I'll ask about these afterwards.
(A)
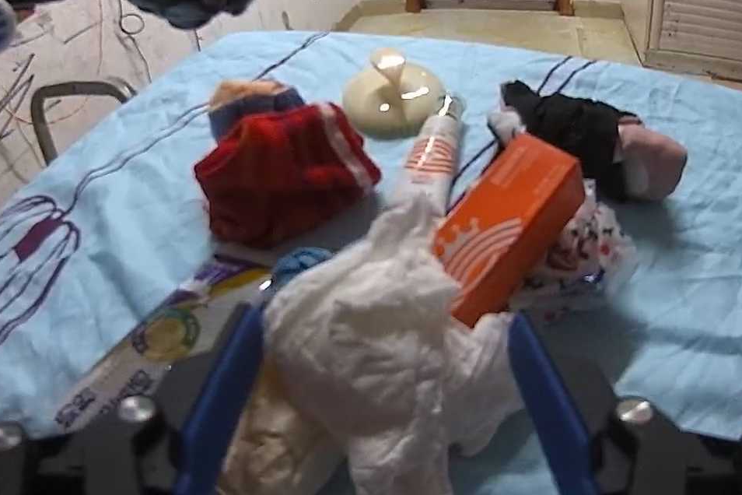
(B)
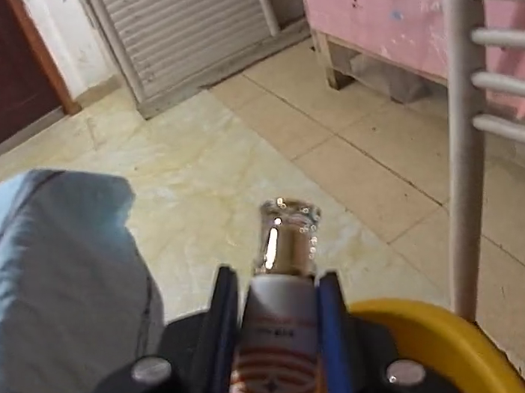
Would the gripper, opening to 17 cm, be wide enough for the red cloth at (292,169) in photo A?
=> yep
